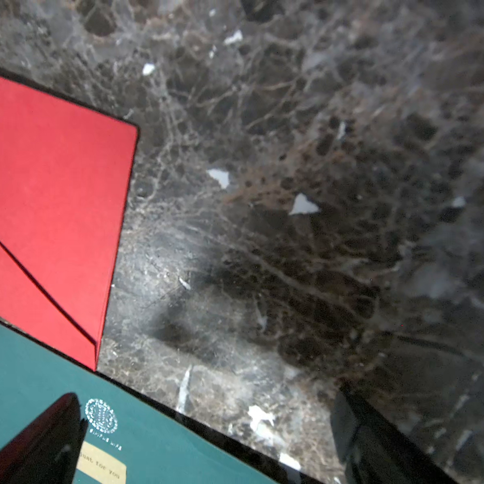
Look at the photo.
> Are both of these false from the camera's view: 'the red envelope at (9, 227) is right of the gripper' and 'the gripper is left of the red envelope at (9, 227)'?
yes
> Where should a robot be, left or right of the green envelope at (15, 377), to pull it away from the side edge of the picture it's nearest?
right
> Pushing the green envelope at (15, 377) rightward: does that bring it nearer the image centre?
yes
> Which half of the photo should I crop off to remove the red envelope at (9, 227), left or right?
left
